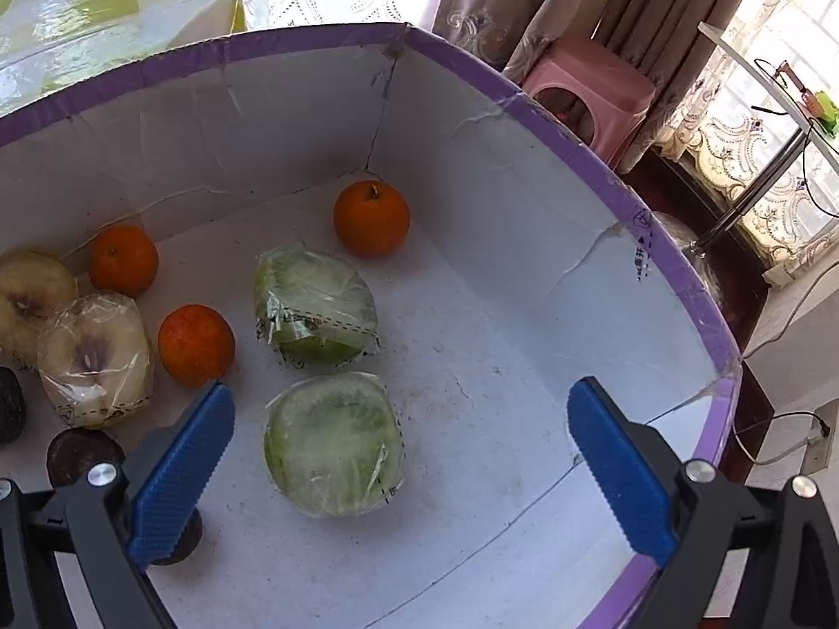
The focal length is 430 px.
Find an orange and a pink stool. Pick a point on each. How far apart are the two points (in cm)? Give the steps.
Orange: at (371, 210), depth: about 23.4 cm
Pink stool: at (616, 95), depth: about 83.1 cm
Gap across the image: about 62.7 cm
Depth gap = 83.1 - 23.4 = 59.7 cm
Total distance = sqrt(gap across the image^2 + depth gap^2) = sqrt(62.7^2 + 59.7^2) = 86.6 cm
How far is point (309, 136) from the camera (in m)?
0.242
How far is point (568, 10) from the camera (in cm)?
78.3
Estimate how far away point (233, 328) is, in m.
0.210
